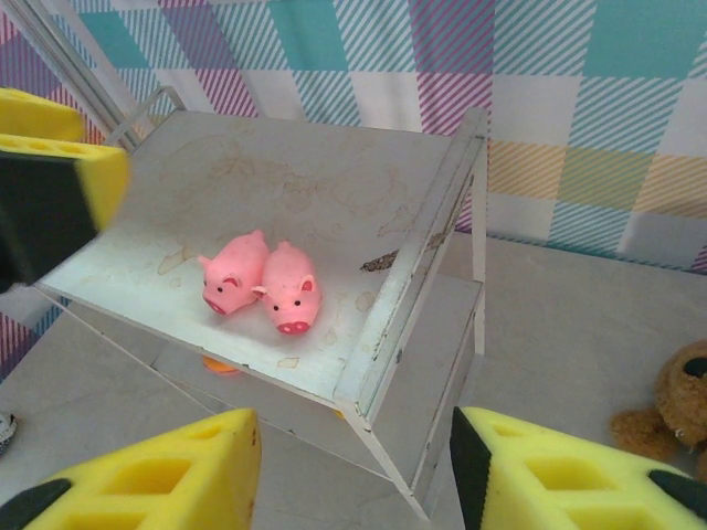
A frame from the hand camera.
**Question:** Give your best guess for how wide the pink pig seen at <291, 295> is.
**Answer:** 1.1 inches.

**Question:** Quick question, how long is the pink pig seen at <291, 295>?
**Answer:** 1.6 inches.

